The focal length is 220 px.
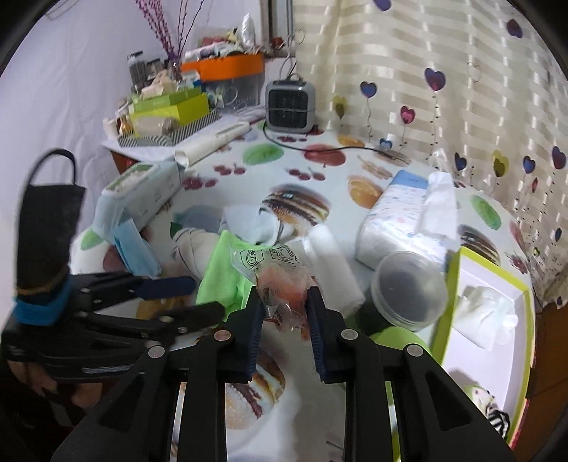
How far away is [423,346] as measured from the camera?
11.4 cm

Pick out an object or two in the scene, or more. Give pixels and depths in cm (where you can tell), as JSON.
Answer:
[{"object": "small packet", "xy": [284, 295], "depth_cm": 11.1}, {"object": "lime-green box", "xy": [525, 295]}, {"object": "counter", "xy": [330, 171], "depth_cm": 36.8}, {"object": "clear round tub", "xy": [408, 288]}]

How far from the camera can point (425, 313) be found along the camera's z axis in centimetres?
13.2

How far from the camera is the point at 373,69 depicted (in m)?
0.402

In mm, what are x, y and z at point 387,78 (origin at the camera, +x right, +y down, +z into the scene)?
(269, -411, 403)

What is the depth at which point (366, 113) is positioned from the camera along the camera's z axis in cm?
49.5

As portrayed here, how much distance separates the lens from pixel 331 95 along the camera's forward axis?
0.525 meters

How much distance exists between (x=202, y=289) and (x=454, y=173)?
2.172 ft

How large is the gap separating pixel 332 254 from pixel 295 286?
0.332 ft

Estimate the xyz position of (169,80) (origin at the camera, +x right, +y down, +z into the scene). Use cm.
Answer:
(-47.8, -66.6, 64.6)

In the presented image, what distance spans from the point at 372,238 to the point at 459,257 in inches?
4.84

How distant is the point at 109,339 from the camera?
79mm

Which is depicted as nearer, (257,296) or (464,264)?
(257,296)

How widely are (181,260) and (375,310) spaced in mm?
183

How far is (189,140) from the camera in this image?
1.691 ft

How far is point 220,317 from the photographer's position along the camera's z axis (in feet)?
0.493

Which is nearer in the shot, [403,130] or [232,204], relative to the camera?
[232,204]

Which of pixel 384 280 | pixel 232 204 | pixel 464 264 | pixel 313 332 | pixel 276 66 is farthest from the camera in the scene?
pixel 276 66
